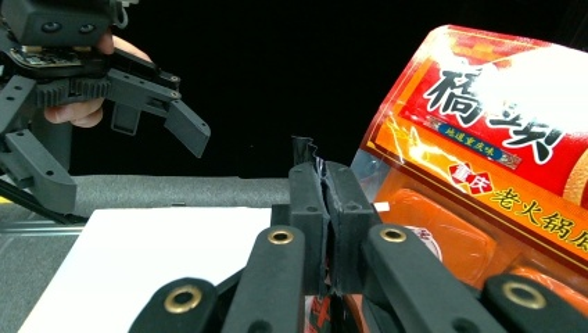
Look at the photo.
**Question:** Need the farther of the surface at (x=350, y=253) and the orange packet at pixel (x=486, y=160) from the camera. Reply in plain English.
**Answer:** Of the surface at (x=350, y=253) and the orange packet at pixel (x=486, y=160), the camera is farther from the orange packet at pixel (x=486, y=160).

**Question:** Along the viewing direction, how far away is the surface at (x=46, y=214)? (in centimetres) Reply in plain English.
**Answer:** The distance between the lens and the surface at (x=46, y=214) is 119.5 centimetres.

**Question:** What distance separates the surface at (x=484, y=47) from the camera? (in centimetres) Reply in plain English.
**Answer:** In this image, the depth of the surface at (x=484, y=47) is roughly 16.0 centimetres.

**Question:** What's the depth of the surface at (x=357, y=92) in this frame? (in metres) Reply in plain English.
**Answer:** Relative to the camera, the surface at (x=357, y=92) sits at a depth of 1.089 metres.

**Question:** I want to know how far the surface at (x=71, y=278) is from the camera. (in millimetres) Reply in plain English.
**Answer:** In camera coordinates, the surface at (x=71, y=278) has a depth of 287 millimetres.

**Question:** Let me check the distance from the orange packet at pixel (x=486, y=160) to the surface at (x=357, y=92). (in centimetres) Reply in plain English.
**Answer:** Measured point to point, the orange packet at pixel (x=486, y=160) and the surface at (x=357, y=92) are 98.0 centimetres apart.

